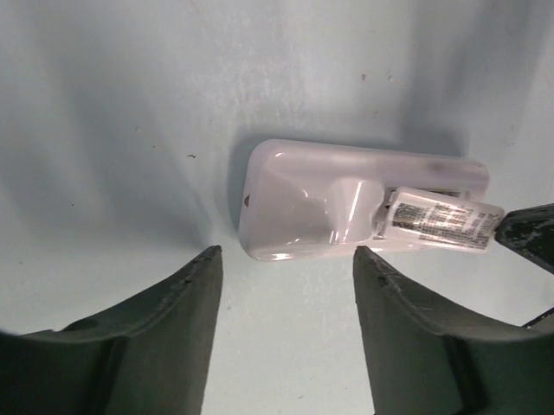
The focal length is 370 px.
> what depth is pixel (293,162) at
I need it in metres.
0.136 meters
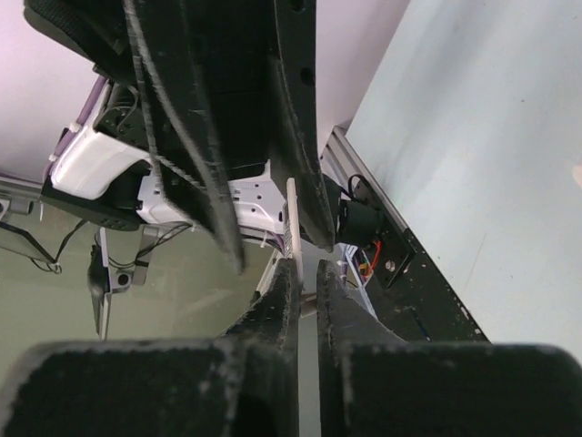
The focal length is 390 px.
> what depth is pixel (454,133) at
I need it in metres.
0.470 meters
